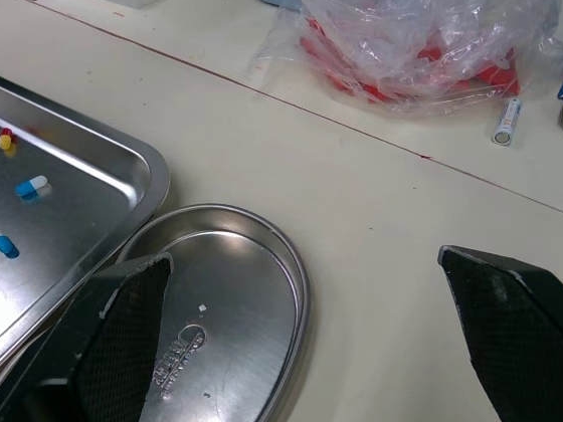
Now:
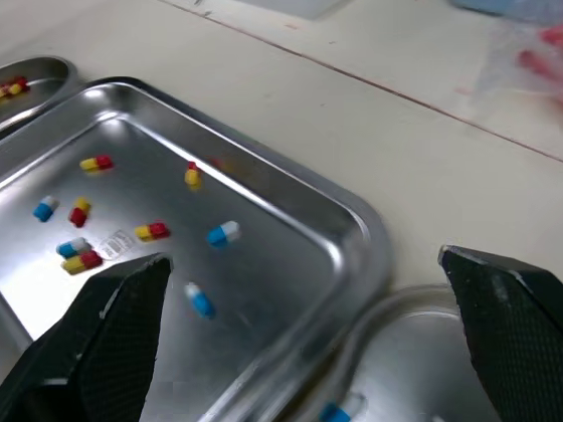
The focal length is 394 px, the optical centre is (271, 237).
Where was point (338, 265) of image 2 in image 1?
[132, 202]
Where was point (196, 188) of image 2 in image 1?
[10, 151]
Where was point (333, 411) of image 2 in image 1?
hidden
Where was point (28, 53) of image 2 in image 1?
out of view
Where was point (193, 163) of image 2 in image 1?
[7, 129]
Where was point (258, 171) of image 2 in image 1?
[66, 131]
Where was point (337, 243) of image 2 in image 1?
[132, 185]
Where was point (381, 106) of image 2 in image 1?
[189, 79]
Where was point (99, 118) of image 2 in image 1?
out of view
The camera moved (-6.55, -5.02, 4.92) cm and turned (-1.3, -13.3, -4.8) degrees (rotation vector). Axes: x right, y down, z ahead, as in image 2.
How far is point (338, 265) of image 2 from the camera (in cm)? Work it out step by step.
Same point in image 1: (132, 202)
Lens distortion: small
With the camera's turn undone = (132, 202) rotated by (1.3, 13.3, 4.8) degrees = (232, 188)
Shift in x = 232 - 338 = -106 px
Pixels from centre = 232 - 271 = -39 px
Depth = (focal length * move right - pixels from centre * move ahead) / shift = (394 * (-6.55) - (-39) * 4.92) / (-106) = (-2580.7 - (-191.88)) / (-106) = -2388.82 / (-106) = 22.5 cm
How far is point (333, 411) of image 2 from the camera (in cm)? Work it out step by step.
Same point in image 1: hidden, so can't triangulate
Depth by eye ~ 17.5 cm
